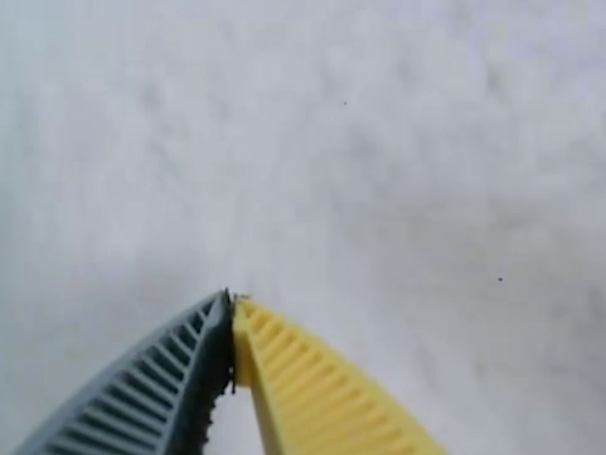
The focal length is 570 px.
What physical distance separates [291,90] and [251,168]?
0.093 ft

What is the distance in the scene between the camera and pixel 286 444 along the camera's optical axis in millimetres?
87

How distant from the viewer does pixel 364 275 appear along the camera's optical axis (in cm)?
15.8

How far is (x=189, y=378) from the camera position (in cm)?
9.7

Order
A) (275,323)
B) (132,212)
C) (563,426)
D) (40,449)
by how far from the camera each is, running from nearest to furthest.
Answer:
(40,449) → (275,323) → (563,426) → (132,212)

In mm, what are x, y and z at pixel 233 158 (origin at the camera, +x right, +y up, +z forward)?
(-21, 21, 170)

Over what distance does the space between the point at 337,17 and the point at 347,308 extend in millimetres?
92

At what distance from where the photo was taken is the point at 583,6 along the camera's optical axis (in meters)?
0.172

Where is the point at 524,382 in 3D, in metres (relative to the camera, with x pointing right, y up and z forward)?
(0.055, -0.038, 0.147)

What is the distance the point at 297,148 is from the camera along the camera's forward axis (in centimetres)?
16.9

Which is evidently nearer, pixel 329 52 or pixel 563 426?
pixel 563 426

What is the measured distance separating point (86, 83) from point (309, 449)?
0.144m

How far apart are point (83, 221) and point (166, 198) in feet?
0.086

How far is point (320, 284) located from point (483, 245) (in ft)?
0.148

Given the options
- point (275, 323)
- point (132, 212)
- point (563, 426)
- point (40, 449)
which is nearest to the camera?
point (40, 449)

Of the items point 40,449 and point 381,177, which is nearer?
point 40,449

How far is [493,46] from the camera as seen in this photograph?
0.172m

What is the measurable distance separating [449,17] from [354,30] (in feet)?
0.094

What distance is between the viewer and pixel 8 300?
16.2 cm

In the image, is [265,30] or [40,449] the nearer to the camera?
[40,449]

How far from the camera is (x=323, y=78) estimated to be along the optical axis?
0.175 m

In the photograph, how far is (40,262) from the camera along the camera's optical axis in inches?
6.50

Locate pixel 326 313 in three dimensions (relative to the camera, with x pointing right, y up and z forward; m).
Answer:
(0.006, -0.023, 0.156)
